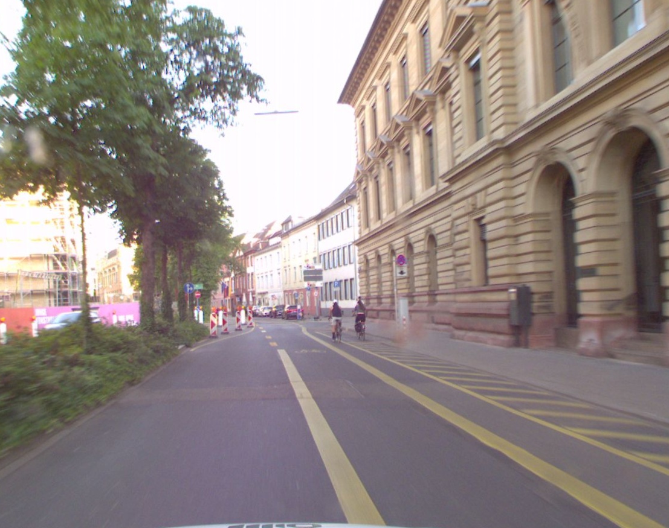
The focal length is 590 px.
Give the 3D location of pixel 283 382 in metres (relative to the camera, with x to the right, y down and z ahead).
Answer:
(-1.02, 2.27, 11.17)

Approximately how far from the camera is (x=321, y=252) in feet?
222

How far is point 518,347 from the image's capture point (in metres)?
16.4

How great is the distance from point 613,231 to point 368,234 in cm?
2510

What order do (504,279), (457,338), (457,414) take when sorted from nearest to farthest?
(457,414), (504,279), (457,338)

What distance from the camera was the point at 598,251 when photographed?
13.6 metres

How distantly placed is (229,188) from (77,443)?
24.5 metres

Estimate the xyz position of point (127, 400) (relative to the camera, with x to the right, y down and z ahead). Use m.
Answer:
(-3.31, 2.16, 8.90)

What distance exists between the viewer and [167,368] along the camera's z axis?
13878 mm

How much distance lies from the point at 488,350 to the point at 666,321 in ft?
18.6

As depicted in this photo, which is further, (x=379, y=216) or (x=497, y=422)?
(x=379, y=216)

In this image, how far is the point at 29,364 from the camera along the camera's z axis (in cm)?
797

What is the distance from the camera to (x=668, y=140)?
1140 centimetres

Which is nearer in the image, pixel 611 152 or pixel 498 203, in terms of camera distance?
pixel 611 152

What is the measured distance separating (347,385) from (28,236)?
60656 millimetres

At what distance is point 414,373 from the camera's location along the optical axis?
12.4m

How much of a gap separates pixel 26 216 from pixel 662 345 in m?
63.3

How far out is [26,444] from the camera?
5846 millimetres

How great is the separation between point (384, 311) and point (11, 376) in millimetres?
29861

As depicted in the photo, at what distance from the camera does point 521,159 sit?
17.0 metres

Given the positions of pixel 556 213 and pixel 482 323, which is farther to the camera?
pixel 482 323

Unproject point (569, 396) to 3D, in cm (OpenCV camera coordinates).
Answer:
(370, 212, 978)

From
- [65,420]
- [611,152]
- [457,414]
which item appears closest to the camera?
[65,420]
